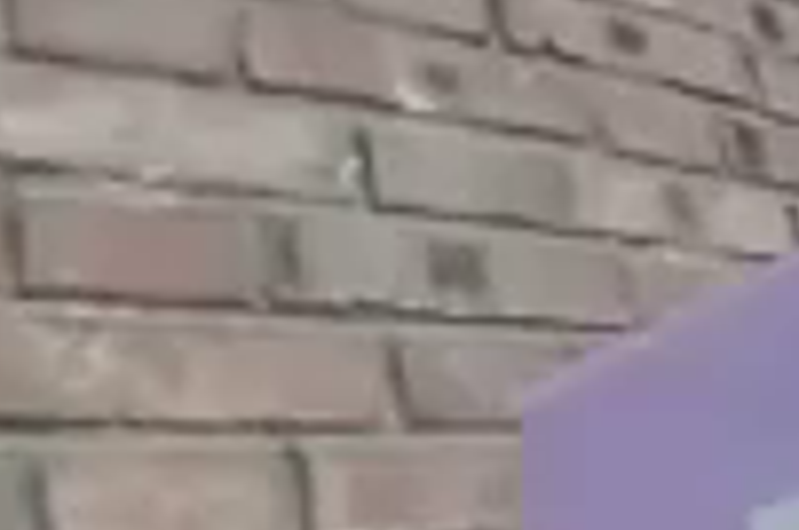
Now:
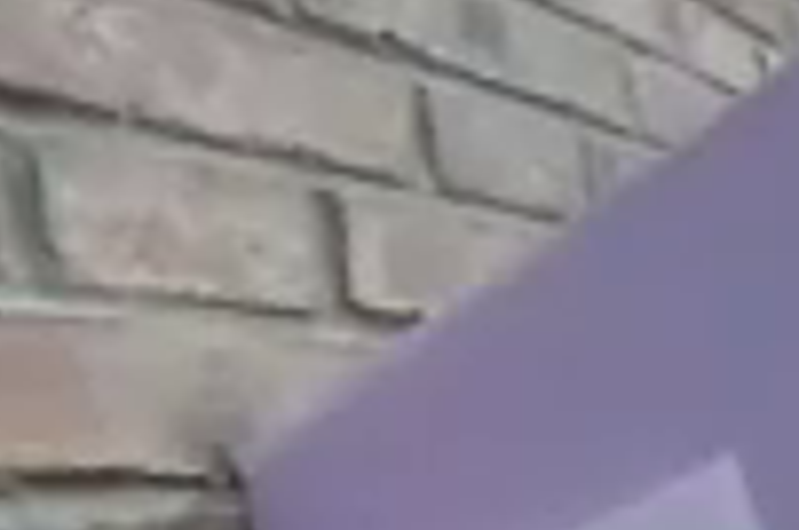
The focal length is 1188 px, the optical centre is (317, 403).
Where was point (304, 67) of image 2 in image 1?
[275, 348]
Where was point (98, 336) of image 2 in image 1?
out of view
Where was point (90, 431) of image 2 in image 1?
out of view
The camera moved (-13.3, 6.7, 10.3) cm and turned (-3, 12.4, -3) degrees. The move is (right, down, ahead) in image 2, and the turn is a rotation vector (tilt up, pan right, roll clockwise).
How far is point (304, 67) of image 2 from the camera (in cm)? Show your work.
In image 1: (275, 348)
Lens distortion: small
Corrected for the turn = (275, 348) rotated by (3, -12.4, 3) degrees = (16, 273)
Parallax in x = 16 - 304 = -288 px
Pixels from centre = 16 - 317 = -301 px
Depth = (focal length · move right - pixels from centre · move ahead) / parallax = (1188 · (-13.3) - (-301) · 10.3) / (-288) = (-15800.4 - (-3100.3)) / (-288) = -12700.1 / (-288) = 44.1 cm
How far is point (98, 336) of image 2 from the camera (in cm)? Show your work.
In image 1: out of view, so can't triangulate
Depth ≈ 35.0 cm
